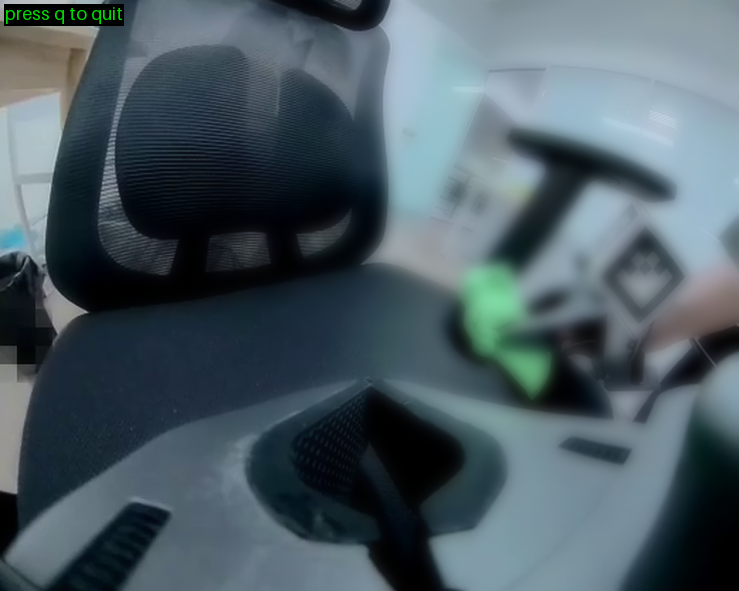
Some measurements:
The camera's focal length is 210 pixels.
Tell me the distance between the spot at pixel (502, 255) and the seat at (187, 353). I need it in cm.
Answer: approximately 39.3 cm
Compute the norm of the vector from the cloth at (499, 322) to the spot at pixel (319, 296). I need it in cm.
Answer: approximately 21.1 cm
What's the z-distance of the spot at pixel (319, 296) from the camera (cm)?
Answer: approximately 26.6 cm
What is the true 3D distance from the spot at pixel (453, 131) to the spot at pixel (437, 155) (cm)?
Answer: approximately 38.5 cm
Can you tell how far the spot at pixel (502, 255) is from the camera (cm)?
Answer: approximately 28.8 cm
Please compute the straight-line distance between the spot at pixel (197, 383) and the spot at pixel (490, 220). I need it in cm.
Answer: approximately 247.6 cm
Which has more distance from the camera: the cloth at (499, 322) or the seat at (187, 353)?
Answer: the cloth
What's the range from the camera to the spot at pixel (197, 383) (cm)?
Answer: approximately 13.0 cm
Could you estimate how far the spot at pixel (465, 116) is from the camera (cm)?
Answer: approximately 206.2 cm
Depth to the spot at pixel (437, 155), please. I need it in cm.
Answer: approximately 232.0 cm
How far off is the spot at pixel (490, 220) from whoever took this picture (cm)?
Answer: approximately 199.4 cm
